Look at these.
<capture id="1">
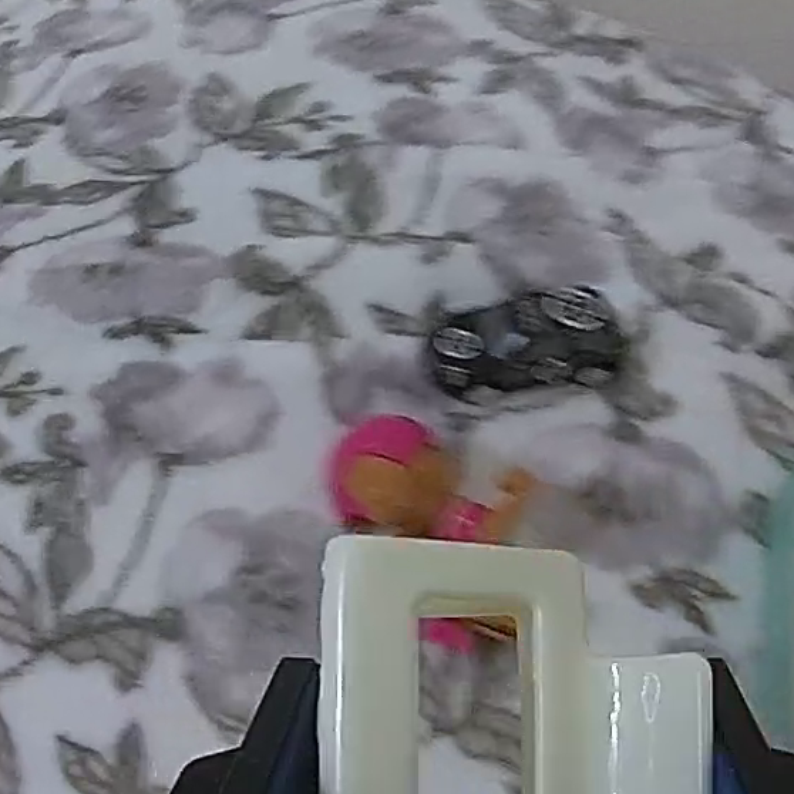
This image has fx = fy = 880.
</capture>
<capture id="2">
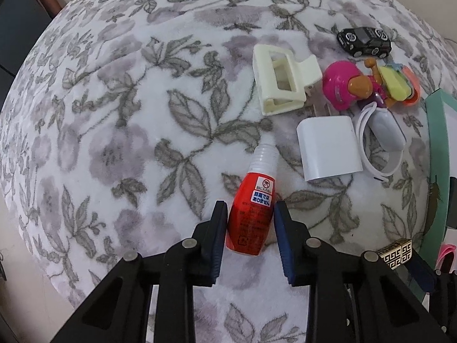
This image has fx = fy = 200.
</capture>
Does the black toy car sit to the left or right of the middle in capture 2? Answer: right
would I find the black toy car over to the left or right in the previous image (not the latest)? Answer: right
